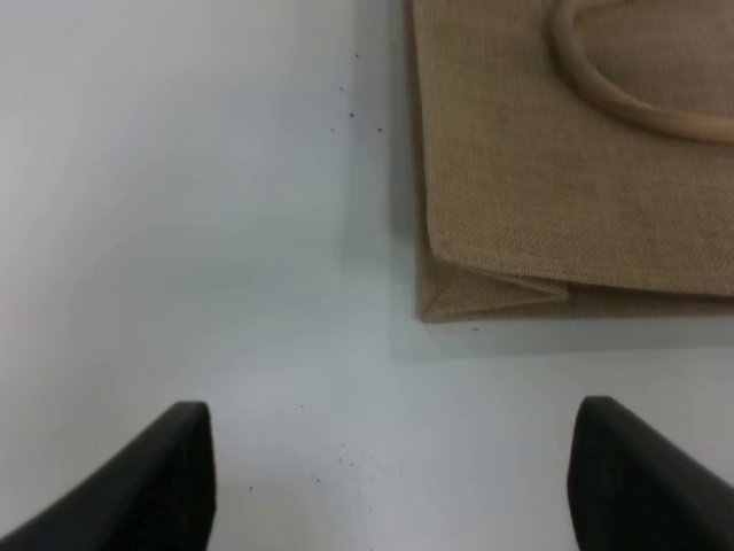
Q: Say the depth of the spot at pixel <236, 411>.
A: About 37.0cm from the camera.
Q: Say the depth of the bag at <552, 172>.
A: About 38.3cm from the camera.
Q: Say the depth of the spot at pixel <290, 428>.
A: About 36.4cm from the camera.
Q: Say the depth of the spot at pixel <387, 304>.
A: About 40.2cm from the camera.
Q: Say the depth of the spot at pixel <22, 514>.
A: About 34.5cm from the camera.
